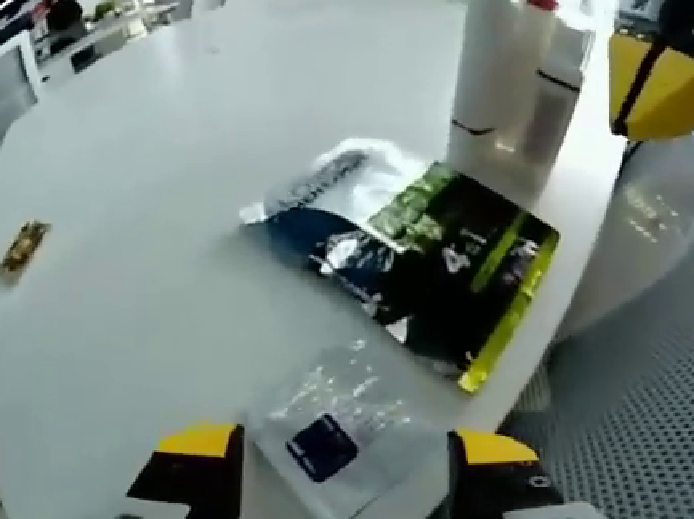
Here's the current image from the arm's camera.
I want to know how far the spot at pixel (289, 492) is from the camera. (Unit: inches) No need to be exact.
4 inches

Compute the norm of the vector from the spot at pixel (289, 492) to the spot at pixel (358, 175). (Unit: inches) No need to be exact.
7 inches

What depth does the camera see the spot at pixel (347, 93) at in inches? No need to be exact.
12 inches

